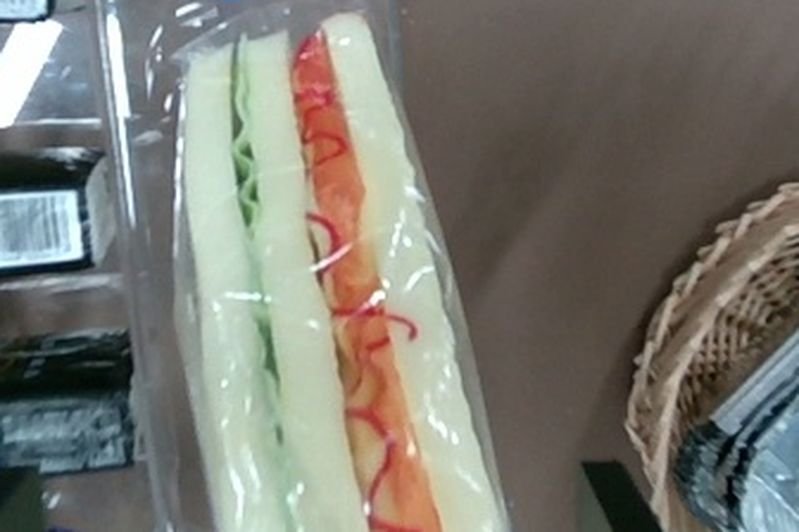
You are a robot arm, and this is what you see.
Counting only the direction the gripper points, the sandwich @ (331, 371) is ahead of the jaw tips by 28mm.
Aligning the fingers with the sandwich @ (331, 371), as seen in the wrist camera, takes a vertical move of 7mm up.
